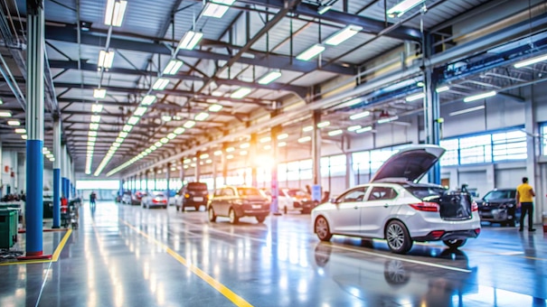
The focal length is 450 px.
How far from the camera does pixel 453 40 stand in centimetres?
1476

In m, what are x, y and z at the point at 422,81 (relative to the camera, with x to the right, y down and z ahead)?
(5.33, -2.57, 15.93)

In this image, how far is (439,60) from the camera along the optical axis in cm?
1414

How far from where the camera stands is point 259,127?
2786cm

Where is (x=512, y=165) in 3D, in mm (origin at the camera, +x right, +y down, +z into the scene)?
(11650, 596, 21764)

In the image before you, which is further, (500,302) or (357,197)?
(357,197)

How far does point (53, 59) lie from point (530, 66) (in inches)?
728

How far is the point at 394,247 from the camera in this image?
952cm

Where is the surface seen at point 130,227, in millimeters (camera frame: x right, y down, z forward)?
(-5493, 2868, 17200)

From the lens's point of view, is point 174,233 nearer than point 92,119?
Yes

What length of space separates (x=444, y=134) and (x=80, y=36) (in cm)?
1987

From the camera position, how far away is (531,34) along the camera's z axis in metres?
11.8

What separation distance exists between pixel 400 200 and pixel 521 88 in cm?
1474

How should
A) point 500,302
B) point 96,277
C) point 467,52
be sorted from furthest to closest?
point 467,52 > point 96,277 > point 500,302

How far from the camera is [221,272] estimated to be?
7.58 meters

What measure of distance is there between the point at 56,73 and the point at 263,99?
1074 cm

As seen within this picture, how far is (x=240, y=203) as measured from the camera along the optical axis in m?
18.1

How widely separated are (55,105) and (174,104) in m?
6.56

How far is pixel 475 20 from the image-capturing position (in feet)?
45.4

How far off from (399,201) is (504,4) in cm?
747

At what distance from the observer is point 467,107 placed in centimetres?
2393

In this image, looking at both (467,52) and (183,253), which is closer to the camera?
(183,253)

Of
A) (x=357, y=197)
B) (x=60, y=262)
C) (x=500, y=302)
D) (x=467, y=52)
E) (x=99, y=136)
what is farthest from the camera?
(x=99, y=136)
